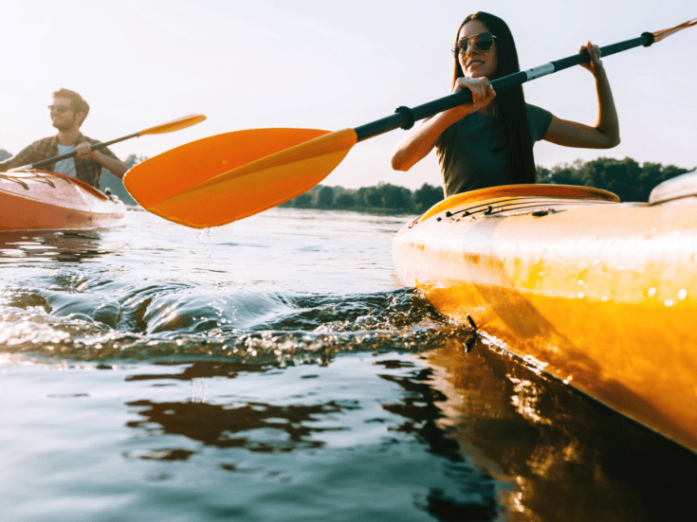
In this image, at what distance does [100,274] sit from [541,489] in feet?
14.2

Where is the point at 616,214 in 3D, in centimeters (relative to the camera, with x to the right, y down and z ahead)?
(93, -16, 188)

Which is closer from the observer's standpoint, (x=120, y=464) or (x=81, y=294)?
(x=120, y=464)

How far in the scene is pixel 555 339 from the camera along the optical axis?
2.15 metres

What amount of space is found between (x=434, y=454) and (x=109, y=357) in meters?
1.68

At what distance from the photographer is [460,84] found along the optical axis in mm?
3551

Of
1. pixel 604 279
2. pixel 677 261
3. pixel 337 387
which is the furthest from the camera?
pixel 337 387

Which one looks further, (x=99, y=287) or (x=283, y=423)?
(x=99, y=287)

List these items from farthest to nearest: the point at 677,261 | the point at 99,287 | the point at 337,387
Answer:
the point at 99,287 > the point at 337,387 > the point at 677,261

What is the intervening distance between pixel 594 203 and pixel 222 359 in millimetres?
1878

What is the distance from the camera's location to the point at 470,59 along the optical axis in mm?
4083

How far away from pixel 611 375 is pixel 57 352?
240 centimetres

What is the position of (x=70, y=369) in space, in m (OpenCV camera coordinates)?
(-1.18, 0.47, 2.54)

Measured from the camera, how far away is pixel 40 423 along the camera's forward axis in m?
1.96

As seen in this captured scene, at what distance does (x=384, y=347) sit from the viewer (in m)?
3.03

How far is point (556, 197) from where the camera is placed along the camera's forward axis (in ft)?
10.4

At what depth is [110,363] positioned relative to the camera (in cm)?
262

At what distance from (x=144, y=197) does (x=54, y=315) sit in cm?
82

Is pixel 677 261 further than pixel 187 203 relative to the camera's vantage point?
No

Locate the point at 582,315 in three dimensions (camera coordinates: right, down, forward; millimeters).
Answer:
(800, 187, 1855)

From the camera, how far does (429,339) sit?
315 centimetres

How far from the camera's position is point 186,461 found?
1666 millimetres

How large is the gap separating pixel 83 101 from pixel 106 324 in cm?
834
